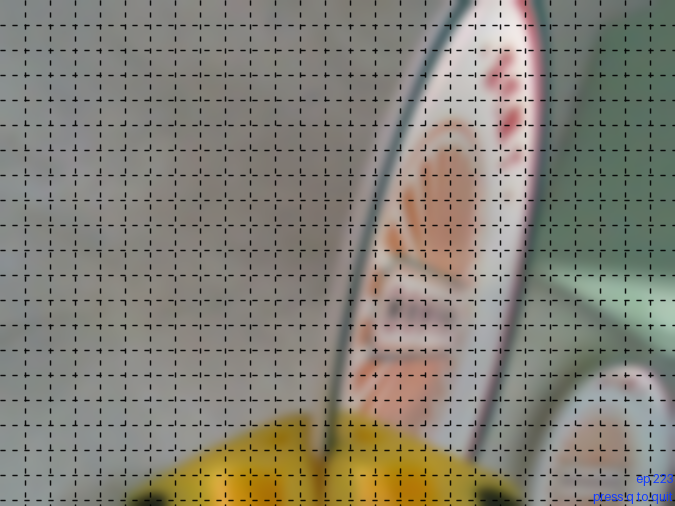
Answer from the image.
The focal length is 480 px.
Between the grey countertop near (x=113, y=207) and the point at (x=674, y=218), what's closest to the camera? grey countertop near (x=113, y=207)
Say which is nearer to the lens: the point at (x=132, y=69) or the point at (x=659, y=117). point at (x=132, y=69)
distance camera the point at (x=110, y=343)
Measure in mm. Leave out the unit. 201
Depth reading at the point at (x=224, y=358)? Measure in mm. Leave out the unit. 226
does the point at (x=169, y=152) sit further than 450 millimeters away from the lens no
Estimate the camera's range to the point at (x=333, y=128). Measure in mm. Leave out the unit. 250
